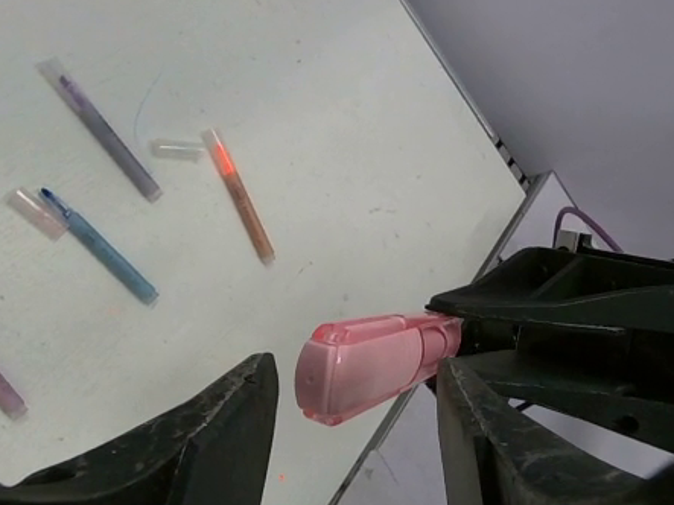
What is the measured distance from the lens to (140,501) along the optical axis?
6.7cm

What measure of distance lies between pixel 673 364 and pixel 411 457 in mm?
378

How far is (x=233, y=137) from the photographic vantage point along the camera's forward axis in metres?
0.53

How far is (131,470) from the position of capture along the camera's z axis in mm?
77

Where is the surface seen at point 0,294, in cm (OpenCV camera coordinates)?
(-21.7, 2.8, 39.7)

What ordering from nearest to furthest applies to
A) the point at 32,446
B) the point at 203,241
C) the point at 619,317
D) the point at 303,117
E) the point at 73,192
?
the point at 619,317, the point at 32,446, the point at 73,192, the point at 203,241, the point at 303,117

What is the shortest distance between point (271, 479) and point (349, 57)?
42.8 cm

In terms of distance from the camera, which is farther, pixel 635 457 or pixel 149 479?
pixel 635 457

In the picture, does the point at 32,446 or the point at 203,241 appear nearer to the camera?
the point at 32,446

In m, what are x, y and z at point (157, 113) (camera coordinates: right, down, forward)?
(-0.142, -0.110, 0.496)

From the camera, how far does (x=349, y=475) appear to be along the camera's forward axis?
52.0 cm

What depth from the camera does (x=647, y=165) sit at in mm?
734

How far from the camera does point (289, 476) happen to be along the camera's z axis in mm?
484

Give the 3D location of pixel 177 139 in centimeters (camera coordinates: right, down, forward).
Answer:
(-12.8, -9.1, 50.1)

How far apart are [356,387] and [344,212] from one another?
440 mm

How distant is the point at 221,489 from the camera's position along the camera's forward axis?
0.326ft

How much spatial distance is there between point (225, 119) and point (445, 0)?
36.8 cm

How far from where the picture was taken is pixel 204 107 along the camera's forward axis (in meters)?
0.52

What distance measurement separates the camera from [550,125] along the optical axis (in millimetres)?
773

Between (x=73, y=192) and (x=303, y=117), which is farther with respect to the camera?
(x=303, y=117)

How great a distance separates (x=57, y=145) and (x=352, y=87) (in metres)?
0.30

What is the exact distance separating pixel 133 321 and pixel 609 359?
1.090 feet

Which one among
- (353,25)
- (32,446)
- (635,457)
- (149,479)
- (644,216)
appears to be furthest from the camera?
(644,216)
